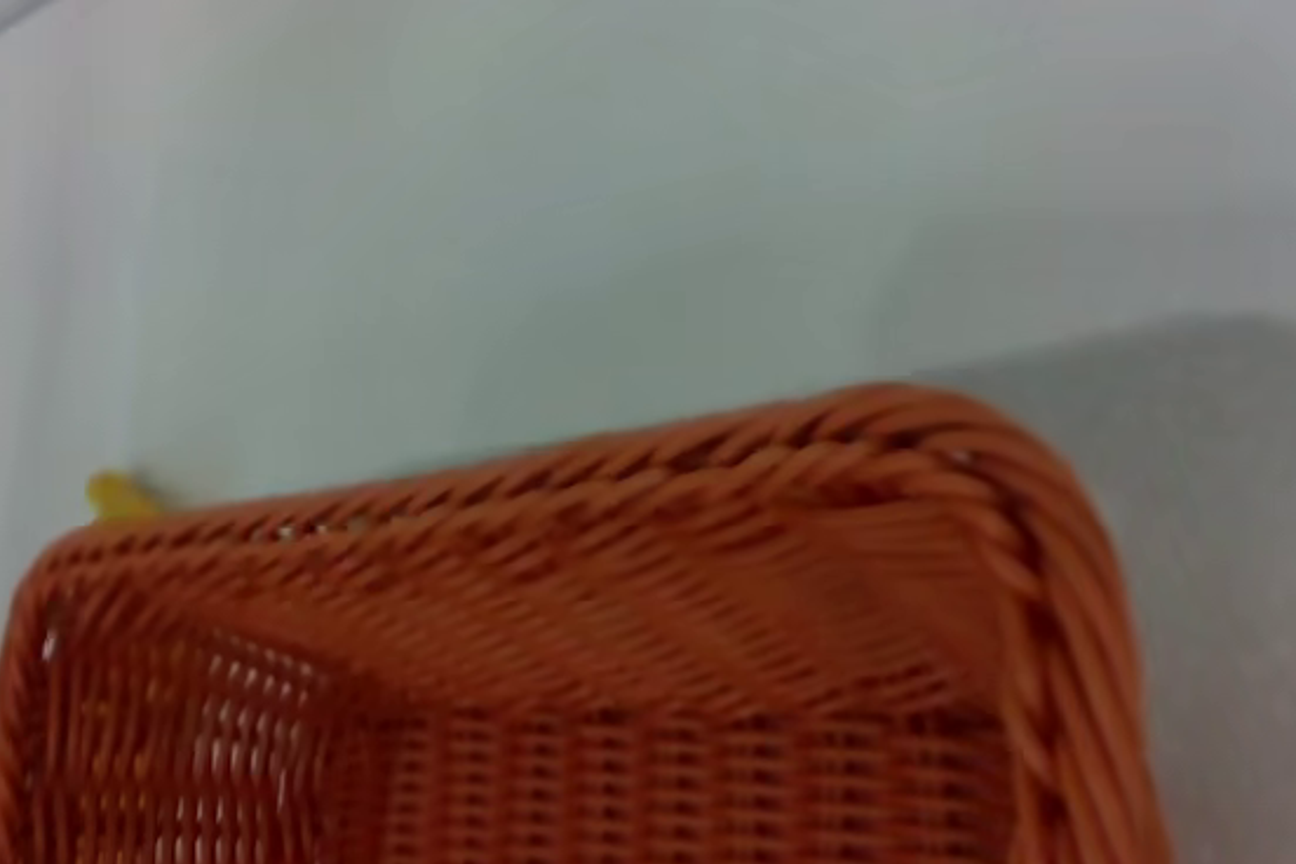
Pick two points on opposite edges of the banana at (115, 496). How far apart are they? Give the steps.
Physical span: about 2.2 cm
Opposite edges: (88, 496), (153, 496)
Apparent span = 153 - 88 = 65 px
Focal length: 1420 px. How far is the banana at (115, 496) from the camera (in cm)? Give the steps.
Distance = focal length * physical span / apparent span = 1420 * 2.2 / 65 = 48.1 cm
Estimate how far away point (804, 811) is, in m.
0.299
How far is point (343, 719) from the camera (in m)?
0.377
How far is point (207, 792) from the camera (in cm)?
35.2
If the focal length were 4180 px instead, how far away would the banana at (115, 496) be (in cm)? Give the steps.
Distance = focal length * physical span / apparent span = 4180 * 2.2 / 65 = 141.5 cm
